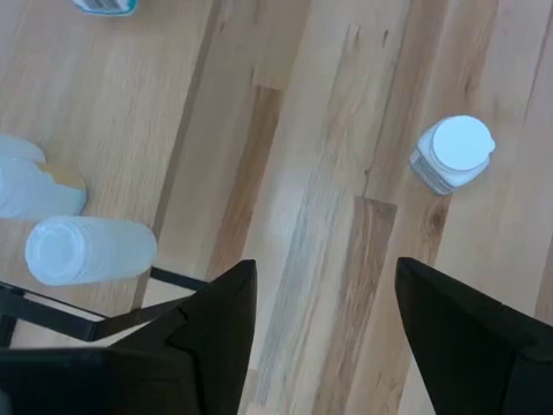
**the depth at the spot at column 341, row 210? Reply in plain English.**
The estimated depth of the spot at column 341, row 210 from the camera is 0.352 m.

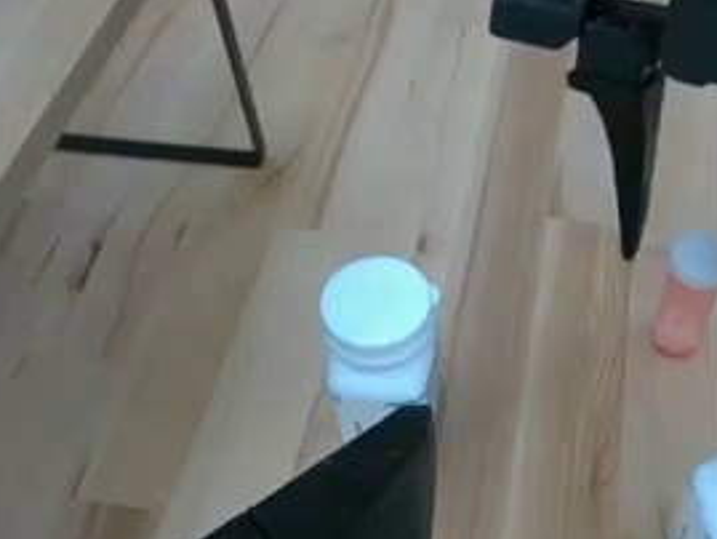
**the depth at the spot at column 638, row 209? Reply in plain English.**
The estimated depth of the spot at column 638, row 209 from the camera is 0.316 m.

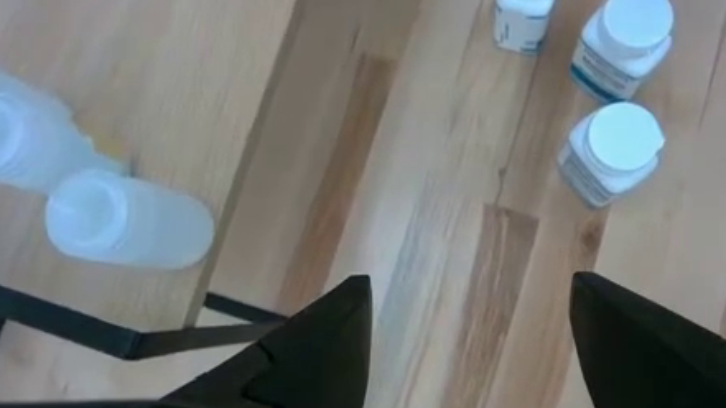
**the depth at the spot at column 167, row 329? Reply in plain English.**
The estimated depth of the spot at column 167, row 329 from the camera is 0.240 m.

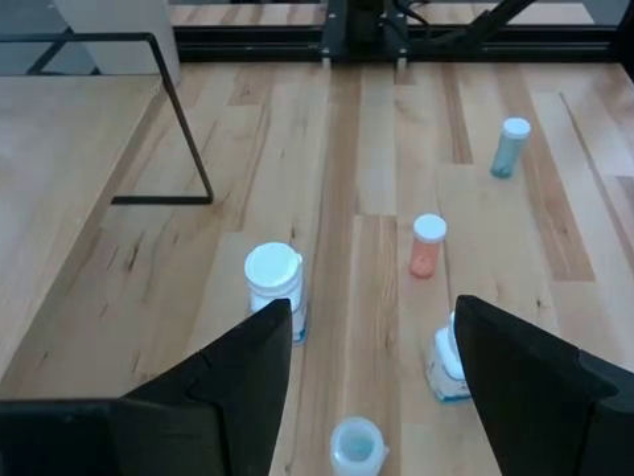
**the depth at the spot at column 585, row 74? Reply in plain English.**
The estimated depth of the spot at column 585, row 74 from the camera is 0.571 m.

